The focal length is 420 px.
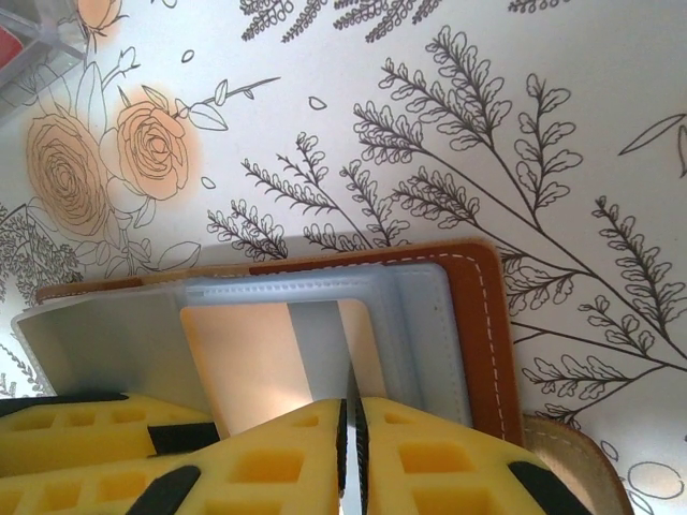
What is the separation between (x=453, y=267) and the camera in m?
0.082

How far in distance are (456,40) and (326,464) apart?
0.241 ft

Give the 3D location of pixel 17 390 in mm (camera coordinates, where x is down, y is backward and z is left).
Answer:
(64, -199, 158)

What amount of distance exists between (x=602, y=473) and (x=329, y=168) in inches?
3.33

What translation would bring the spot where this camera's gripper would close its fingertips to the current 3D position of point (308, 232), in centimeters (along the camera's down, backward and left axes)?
(-4.1, -0.6, 1.0)

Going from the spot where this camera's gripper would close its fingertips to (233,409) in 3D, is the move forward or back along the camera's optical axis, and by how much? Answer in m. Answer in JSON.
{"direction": "forward", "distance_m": 0.018}

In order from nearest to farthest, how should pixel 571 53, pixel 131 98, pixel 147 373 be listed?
pixel 571 53
pixel 131 98
pixel 147 373

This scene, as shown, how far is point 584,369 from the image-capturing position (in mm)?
82

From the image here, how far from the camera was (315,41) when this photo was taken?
0.276 feet

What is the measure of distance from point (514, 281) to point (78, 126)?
126 millimetres

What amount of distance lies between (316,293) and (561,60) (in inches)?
2.43

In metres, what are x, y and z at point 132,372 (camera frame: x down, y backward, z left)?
(0.037, -0.134, 0.069)

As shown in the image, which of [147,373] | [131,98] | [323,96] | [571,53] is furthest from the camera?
[147,373]

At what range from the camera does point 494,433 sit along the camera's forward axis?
89 mm

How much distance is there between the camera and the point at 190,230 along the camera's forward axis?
116 mm

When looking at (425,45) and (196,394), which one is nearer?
(425,45)

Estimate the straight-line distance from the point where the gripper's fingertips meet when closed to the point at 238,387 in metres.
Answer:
0.033

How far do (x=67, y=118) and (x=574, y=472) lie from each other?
160 mm

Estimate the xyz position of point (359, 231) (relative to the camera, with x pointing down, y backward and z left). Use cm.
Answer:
(-0.6, -9.3, -0.3)

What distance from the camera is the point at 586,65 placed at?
66mm

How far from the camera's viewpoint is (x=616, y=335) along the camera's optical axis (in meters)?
0.077

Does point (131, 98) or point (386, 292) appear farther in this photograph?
point (131, 98)

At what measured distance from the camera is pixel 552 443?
0.286ft

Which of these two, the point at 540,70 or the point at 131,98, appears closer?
the point at 540,70

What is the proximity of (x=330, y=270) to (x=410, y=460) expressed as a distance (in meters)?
0.040

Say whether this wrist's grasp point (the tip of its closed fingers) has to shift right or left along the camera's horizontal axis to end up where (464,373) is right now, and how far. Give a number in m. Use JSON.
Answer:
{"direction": "right", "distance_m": 0.023}

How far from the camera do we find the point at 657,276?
71mm
